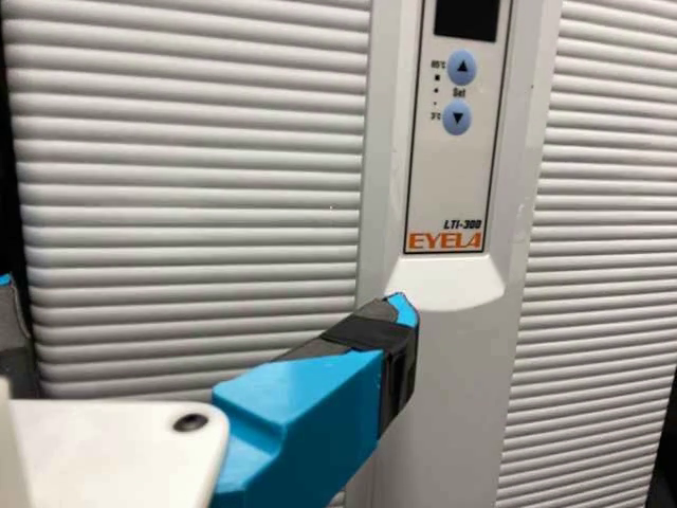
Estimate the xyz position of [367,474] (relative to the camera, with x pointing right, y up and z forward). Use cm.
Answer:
(1.5, -10.3, 22.1)

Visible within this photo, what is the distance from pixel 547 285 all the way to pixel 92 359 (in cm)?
20.1

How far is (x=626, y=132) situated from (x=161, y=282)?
0.217 metres

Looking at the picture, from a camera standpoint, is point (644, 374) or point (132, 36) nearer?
point (132, 36)

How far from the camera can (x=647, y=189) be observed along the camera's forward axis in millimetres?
234

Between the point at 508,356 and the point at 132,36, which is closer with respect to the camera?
the point at 132,36

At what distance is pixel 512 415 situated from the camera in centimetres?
23.9

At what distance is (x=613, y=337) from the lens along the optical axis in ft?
0.812

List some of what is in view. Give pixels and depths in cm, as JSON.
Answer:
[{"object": "control panel", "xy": [456, 160], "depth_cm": 20.5}]

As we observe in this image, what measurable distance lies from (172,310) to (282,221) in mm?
54

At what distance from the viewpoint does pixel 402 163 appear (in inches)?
7.72

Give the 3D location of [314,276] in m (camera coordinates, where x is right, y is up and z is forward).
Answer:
(-0.008, -0.011, 0.196)

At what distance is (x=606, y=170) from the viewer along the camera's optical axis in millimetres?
225

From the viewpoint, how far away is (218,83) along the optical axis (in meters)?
0.173

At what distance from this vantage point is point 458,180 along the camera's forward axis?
0.207 meters

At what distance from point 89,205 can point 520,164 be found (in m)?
0.176

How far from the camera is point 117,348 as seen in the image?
0.182m
